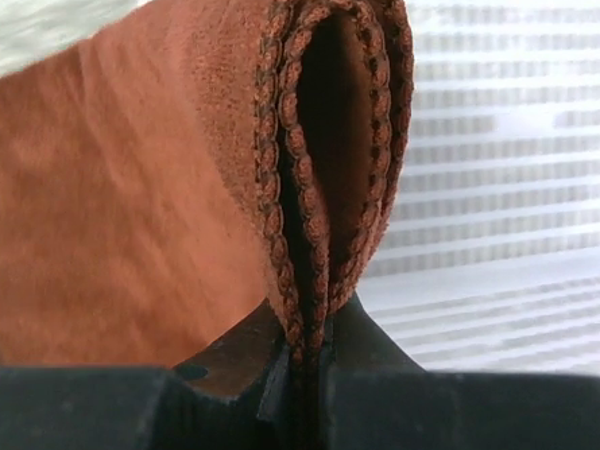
How far does the camera sit from the spot at pixel 271,134 (inches)? Round it. Digits only. 3
what depth is the spot at pixel 33,185 at
Give it in inches. Round it. Digits only. 10
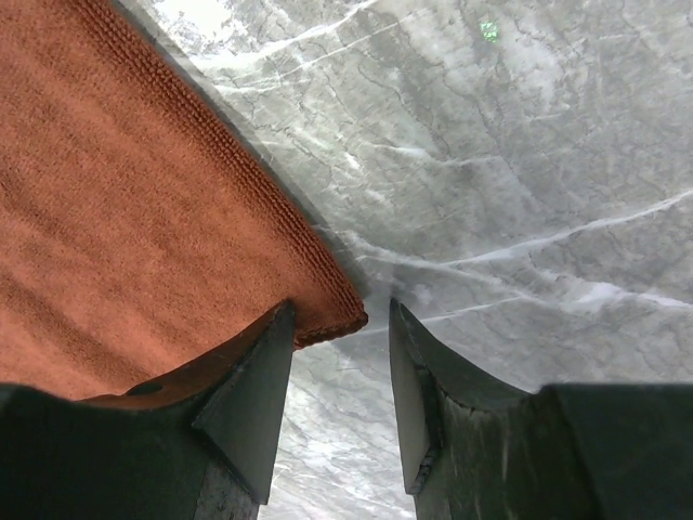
How far does the camera sit from the spot at pixel 514,269 (inches)? Round it. Digits only. 5
what depth is the spot at pixel 277,467 at
Give it in inches. Round it. Digits only. 9
